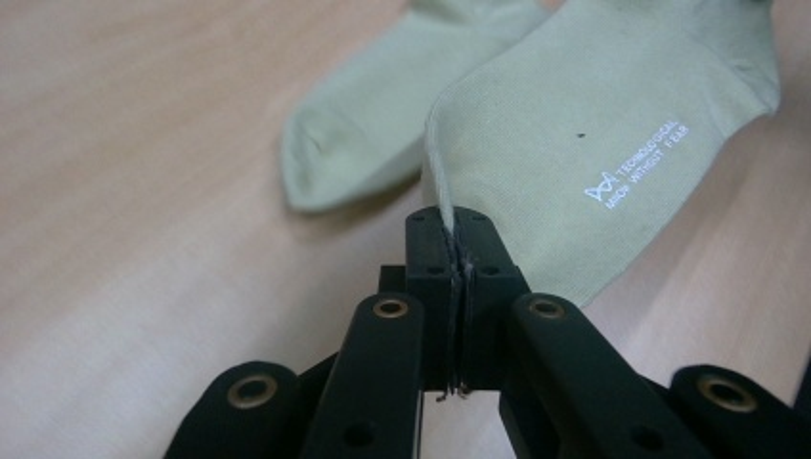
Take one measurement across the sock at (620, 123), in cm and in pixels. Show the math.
True size ≈ 7.4 cm
Edges: (531, 38), (691, 191)
Size in pixels = √((691 − 531)² + (191 − 38)²) = 221 px
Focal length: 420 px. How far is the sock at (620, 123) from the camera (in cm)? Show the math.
Depth = focal length × true size ÷ size in pixels = 420 × 7.4 ÷ 221 = 14.1 cm
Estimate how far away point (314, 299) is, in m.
0.166
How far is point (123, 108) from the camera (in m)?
0.196
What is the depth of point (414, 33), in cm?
23.7
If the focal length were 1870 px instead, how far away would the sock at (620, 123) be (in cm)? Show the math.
Depth = focal length × true size ÷ size in pixels = 1870 × 7.4 ÷ 221 = 62.6 cm
